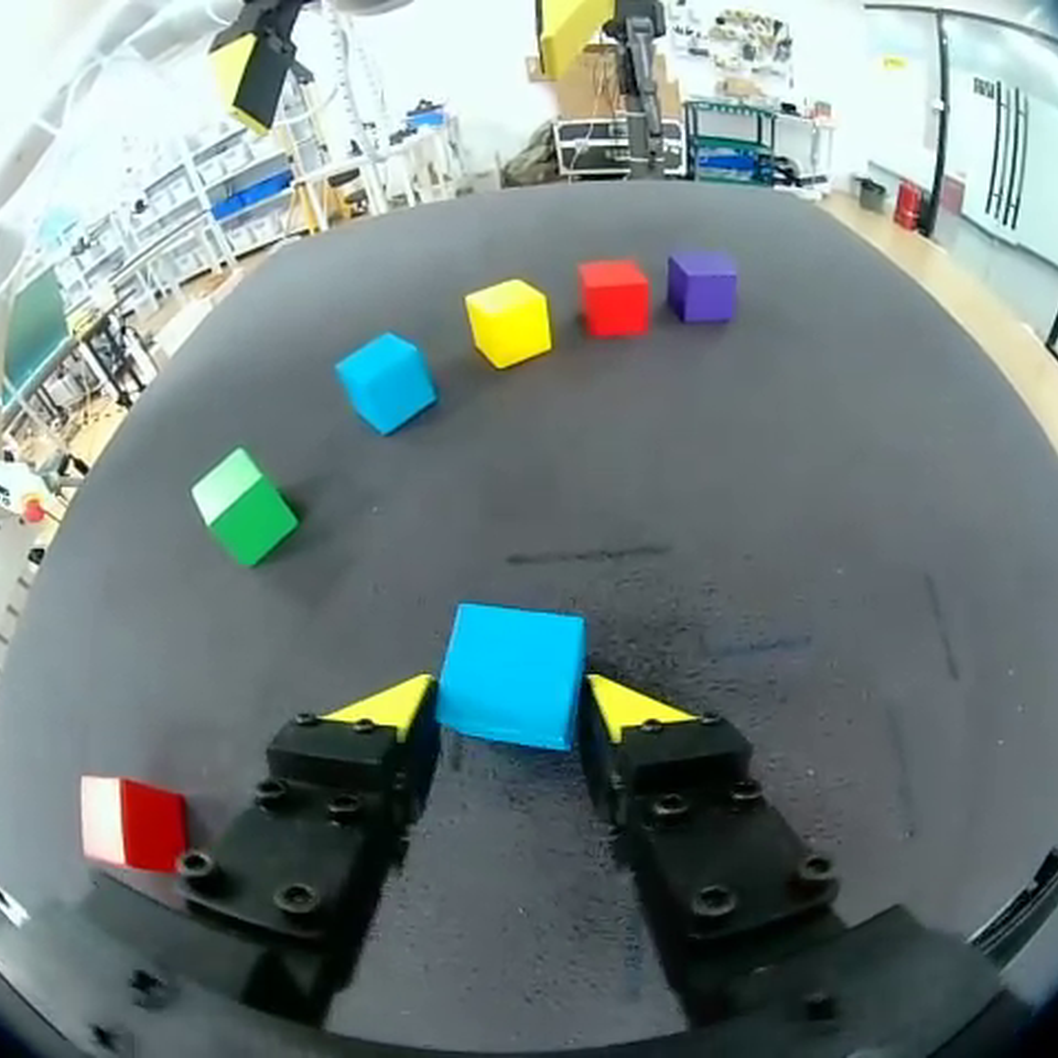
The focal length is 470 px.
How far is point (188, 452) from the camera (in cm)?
22.4
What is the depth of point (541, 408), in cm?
19.6
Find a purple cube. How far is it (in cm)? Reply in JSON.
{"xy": [699, 274], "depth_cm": 20.5}
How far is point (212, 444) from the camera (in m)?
0.224
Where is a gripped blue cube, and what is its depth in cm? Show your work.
Pixel: (514, 666)
Opposite edges: (443, 665), (579, 685)
Size in the image = √((579 − 443)² + (685 − 665)²) = 137 px
True size ≈ 3.1 cm
Distance from the camera = focal length × true size / size in the image = 470 × 3.1 / 137 = 10.6 cm
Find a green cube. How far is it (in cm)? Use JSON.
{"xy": [243, 508], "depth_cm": 15.1}
